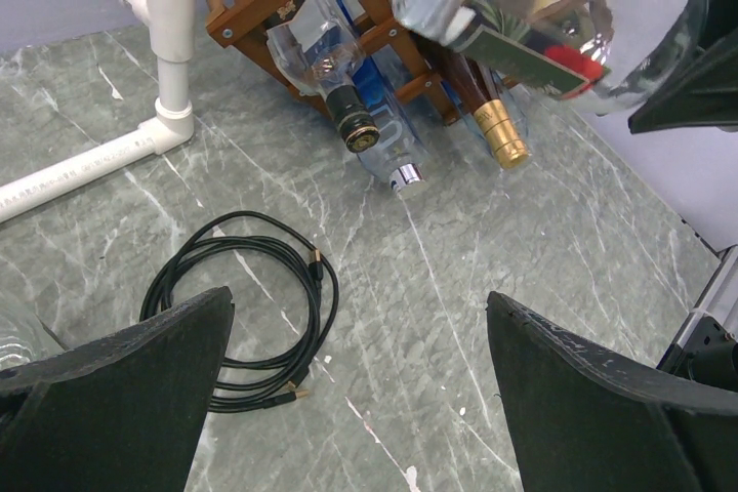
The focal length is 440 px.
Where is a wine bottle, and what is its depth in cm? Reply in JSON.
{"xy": [465, 76], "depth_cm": 43.6}
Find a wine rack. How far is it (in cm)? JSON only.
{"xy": [234, 23], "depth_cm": 34.1}
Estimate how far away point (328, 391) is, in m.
0.400
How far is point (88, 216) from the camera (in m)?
0.401
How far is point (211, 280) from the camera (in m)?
0.411
